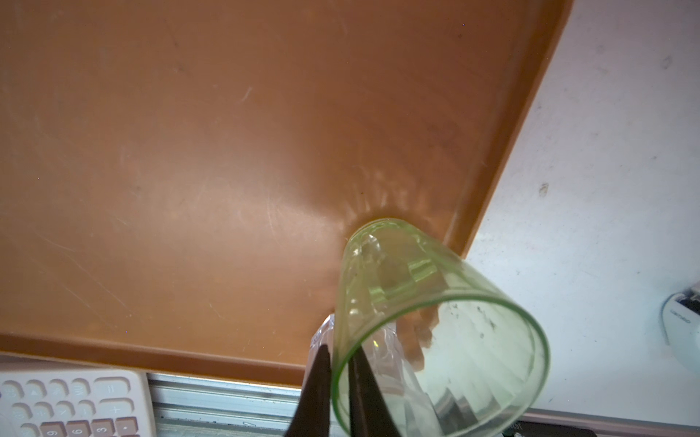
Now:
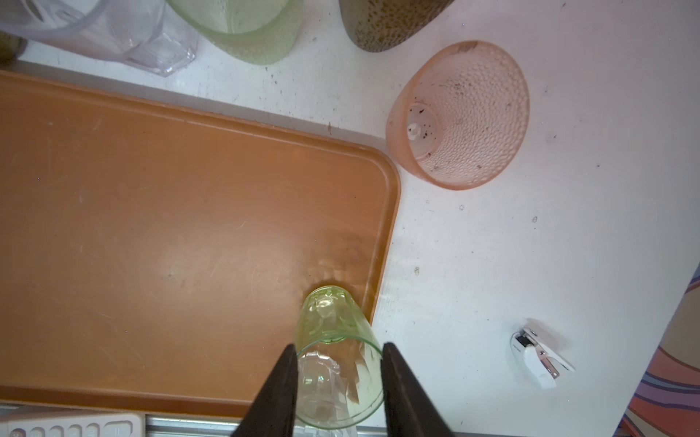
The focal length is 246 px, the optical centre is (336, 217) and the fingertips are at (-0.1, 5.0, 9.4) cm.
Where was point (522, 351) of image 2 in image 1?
[694, 322]
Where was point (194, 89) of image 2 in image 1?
out of view
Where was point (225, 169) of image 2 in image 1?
out of view
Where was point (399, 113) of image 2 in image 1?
out of view
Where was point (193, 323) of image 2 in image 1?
[186, 262]
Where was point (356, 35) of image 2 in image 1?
out of view
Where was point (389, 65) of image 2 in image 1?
out of view
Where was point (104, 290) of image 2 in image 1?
[49, 209]
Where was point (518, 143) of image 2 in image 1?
out of view
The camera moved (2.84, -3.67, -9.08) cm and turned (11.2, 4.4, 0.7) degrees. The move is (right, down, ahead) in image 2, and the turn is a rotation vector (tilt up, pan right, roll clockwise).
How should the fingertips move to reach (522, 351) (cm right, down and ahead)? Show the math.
Match in image 1: (694, 322)
Lens distortion: small
Corrected for the turn = (694, 322) rotated by (-11.2, -4.4, -0.7) degrees = (674, 365)
Shift in x = 674 - 522 = 152 px
Pixels from centre = 674 - 336 = 338 px
Depth = (focal length · move right - pixels from centre · move ahead) / shift = (246 · 2.84 - 338 · (-9.08)) / 152 = (698.64 - (-3069.04)) / 152 = 3767.68 / 152 = 24.8 cm
Right of the camera ≈ 19.0 cm
Down from the camera ≈ 12.7 cm
Offset = (right, down, depth) - fingertips = (19.0, 12.7, 24.8) - (-0.1, 5.0, 9.4) = (19.1, 7.7, 15.4) cm
Would closing now pinch that exact spot? no
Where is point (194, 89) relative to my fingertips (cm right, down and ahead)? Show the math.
Match in image 1: out of view, so can't triangulate
Estimated depth ≈ 19.1 cm
Right of the camera ≈ -11.0 cm
Down from the camera ≈ -9.4 cm
Offset = (right, down, depth) - fingertips = (-11.0, -9.4, 19.1) - (-0.1, 5.0, 9.4) = (-10.9, -14.4, 9.7) cm
Would closing now pinch that exact spot? no
